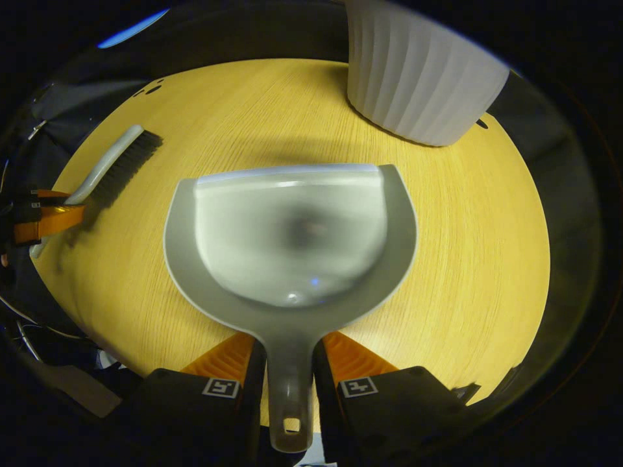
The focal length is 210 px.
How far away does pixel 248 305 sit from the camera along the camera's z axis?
0.470 ft

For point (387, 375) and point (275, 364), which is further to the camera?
point (275, 364)

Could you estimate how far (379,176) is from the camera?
176 mm

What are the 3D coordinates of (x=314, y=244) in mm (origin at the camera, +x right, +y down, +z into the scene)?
(3, 10, 167)

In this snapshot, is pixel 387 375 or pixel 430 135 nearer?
pixel 387 375

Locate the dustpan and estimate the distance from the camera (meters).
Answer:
[292, 233], 0.168 meters

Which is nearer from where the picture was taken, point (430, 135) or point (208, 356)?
point (208, 356)

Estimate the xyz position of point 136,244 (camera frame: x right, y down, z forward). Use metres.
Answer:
(-0.185, 0.012, 0.163)

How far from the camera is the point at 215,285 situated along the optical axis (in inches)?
5.93

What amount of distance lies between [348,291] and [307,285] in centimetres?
3.2

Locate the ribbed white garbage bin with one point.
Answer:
(422, 78)

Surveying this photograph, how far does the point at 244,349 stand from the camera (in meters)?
0.10

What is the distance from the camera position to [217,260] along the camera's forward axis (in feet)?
0.53

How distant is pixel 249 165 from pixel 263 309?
6.17 inches

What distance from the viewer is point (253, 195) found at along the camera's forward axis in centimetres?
16.9

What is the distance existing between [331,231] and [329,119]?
0.557ft

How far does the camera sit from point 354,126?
222 millimetres

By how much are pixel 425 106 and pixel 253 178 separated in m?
0.19

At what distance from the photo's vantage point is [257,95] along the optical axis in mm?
240
